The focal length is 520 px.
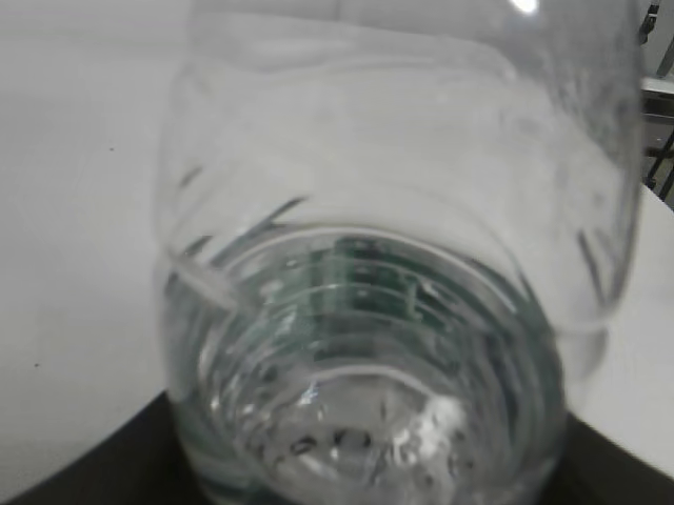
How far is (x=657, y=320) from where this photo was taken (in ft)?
0.642

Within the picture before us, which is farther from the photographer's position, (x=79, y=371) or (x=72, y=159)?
(x=72, y=159)

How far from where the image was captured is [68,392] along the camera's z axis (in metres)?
0.145

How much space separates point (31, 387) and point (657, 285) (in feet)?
0.743

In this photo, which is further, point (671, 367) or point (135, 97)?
point (135, 97)

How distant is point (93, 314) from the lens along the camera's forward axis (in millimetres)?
168

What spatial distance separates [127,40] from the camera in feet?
1.181

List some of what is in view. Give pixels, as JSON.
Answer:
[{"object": "bottle", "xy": [390, 316]}]

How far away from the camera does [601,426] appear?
0.156 meters

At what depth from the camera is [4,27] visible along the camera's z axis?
0.353 meters

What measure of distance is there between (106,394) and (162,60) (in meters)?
0.252

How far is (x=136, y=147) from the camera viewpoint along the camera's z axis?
0.252 metres

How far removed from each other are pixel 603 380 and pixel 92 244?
0.185m

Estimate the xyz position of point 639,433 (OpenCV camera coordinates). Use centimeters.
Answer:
(9.0, 5.9, 15.5)

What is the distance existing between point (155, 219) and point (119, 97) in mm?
117

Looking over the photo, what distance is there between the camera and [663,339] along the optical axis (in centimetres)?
18.8

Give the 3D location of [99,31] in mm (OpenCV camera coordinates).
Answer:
(-167, -144, 368)

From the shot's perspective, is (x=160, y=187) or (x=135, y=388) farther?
(x=160, y=187)
